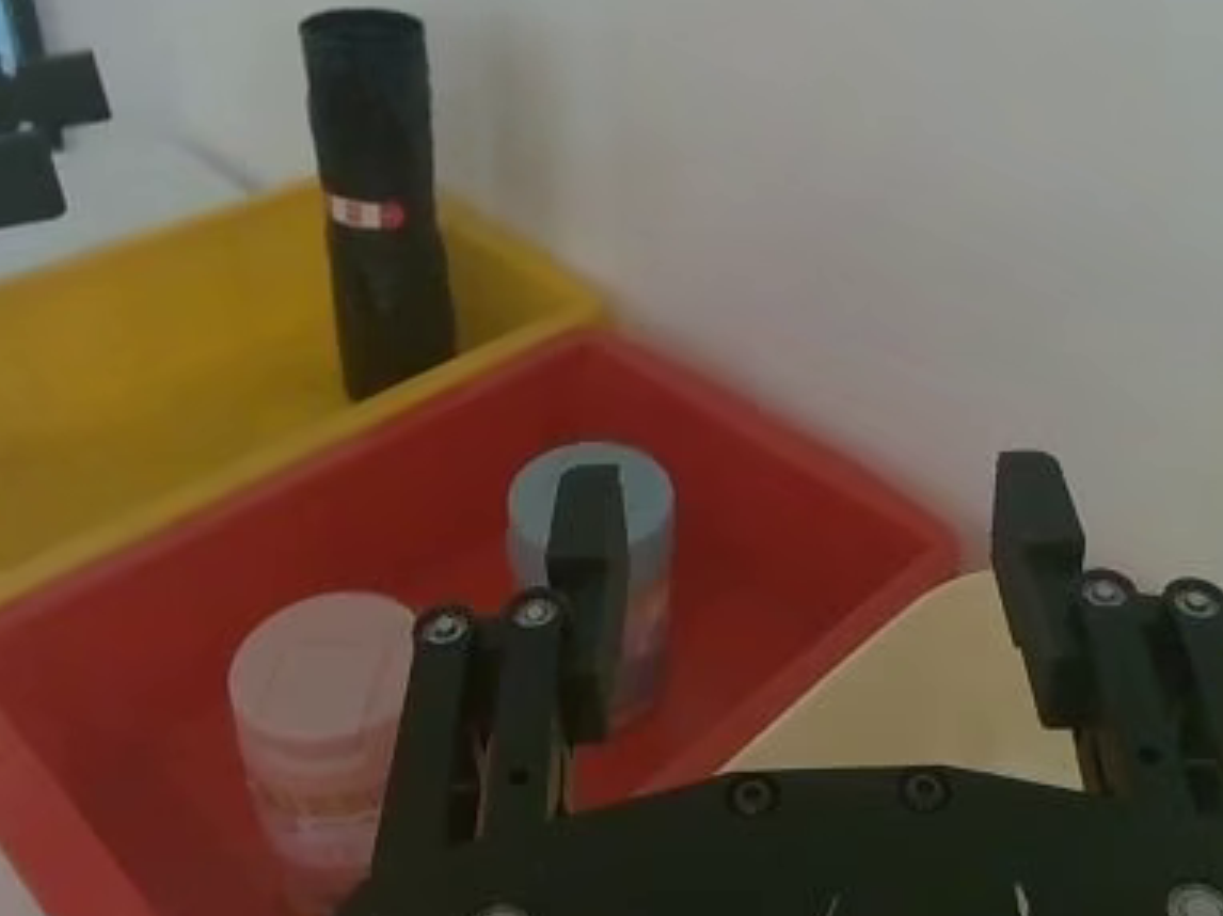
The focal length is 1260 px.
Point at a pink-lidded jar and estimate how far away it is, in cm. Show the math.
Position in the image: (318, 680)
Edges: (279, 868), (336, 595)
Size in the image = sqrt((336 - 279)^2 + (868 - 595)^2) = 279 px
Real size ≈ 6.9 cm
Depth = focal length * real size / size in the image = 1260 * 6.9 / 279 = 31.2 cm
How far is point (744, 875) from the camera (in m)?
0.11
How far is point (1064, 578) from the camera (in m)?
0.16
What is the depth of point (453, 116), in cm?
54.9
